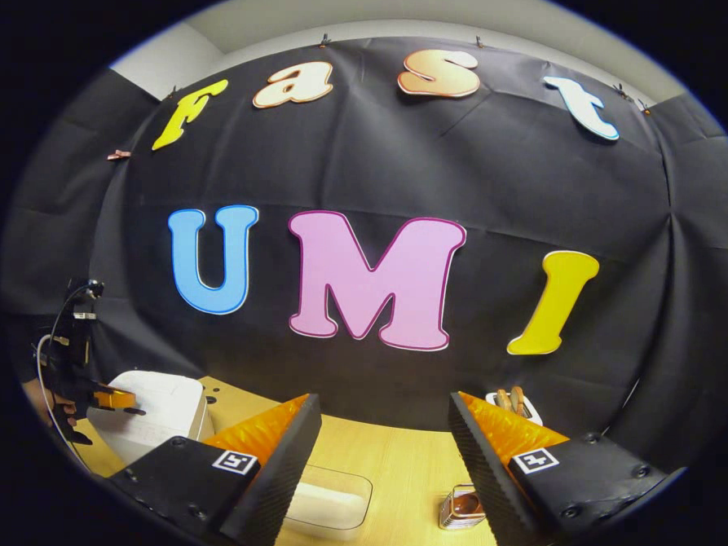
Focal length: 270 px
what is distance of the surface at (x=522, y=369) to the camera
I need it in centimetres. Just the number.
54.1
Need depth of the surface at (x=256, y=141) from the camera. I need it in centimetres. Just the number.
52.8
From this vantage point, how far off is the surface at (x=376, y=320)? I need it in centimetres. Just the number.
53.6
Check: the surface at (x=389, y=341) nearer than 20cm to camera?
No.
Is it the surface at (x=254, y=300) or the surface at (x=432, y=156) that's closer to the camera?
surface at (x=432, y=156)
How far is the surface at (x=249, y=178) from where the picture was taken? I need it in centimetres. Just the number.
53.7
